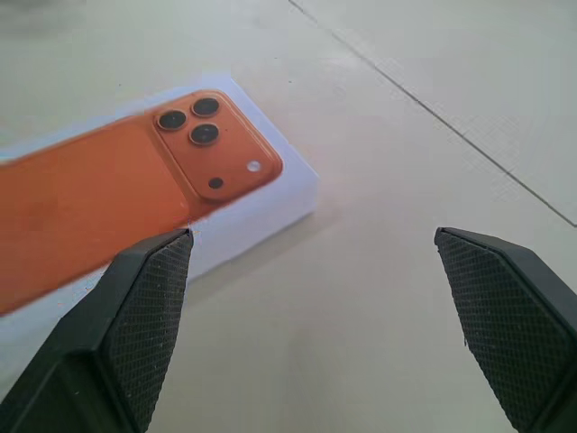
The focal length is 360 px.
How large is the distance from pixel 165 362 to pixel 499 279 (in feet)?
0.241

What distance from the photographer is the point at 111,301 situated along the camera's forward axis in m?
0.063

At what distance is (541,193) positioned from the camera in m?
0.209

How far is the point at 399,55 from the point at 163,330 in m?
0.290

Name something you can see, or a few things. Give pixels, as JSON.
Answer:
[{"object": "lid", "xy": [109, 189]}]

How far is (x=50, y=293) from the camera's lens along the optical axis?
0.133m

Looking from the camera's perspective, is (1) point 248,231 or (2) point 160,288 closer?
(2) point 160,288

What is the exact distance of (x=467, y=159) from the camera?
0.734ft

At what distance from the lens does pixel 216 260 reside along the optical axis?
173 millimetres

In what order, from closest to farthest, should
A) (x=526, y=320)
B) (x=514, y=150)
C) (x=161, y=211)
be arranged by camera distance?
(x=526, y=320), (x=161, y=211), (x=514, y=150)

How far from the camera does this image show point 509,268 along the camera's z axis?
0.072 m

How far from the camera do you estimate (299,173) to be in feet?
0.577

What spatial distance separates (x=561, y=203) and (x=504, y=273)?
17.9cm

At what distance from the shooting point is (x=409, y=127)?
9.40 inches

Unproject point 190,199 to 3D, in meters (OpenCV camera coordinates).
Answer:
(-0.043, -0.008, 0.164)

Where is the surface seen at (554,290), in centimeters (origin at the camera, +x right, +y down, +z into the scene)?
(5.0, 1.3, 6.4)

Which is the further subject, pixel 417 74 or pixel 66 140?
pixel 417 74
